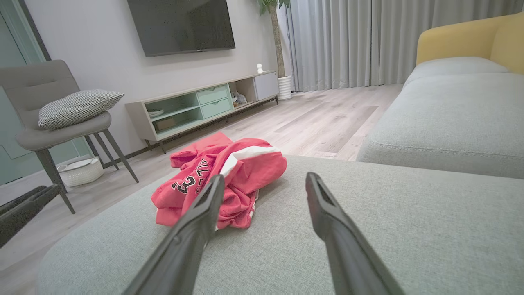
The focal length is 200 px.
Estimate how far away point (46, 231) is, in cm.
108.7
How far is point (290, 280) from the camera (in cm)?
19.6
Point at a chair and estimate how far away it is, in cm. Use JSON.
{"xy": [37, 82], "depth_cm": 124.2}
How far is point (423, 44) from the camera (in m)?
2.142
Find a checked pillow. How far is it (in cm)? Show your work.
Pixel: (77, 107)
Endpoints: (74, 93), (85, 121)
Size in pixels = √((85 - 74)² + (121 - 93)²) = 30 px
Real size ≈ 18.0 cm
Distance = focal length · real size / size in pixels = 200 · 18.0 / 30 = 120.0 cm
